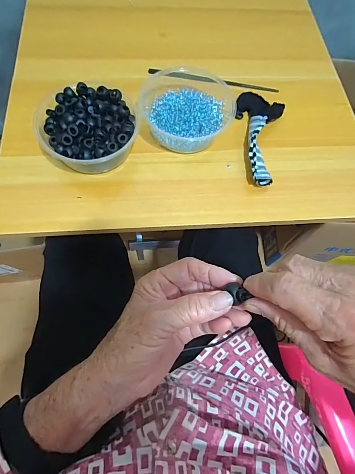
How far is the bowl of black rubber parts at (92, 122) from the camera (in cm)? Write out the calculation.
Endpoints: (34, 127), (138, 127)
True size ≈ 15.4 cm
Size in the image = 138 - 34 = 104 px
Focal length ≈ 290 px
Depth = focal length × true size / size in the image = 290 × 15.4 / 104 = 42.9 cm
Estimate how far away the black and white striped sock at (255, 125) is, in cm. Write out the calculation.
Endpoints: (273, 102), (259, 186)
True size ≈ 13.9 cm
Size in the image = √((273 - 259)² + (186 - 102)²) = 85 px
Depth = focal length × true size / size in the image = 290 × 13.9 / 85 = 47.4 cm
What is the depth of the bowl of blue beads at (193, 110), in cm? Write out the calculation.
Endpoints: (138, 106), (235, 106)
True size ≈ 15.2 cm
Size in the image = 235 - 138 = 97 px
Depth = focal length × true size / size in the image = 290 × 15.2 / 97 = 45.4 cm
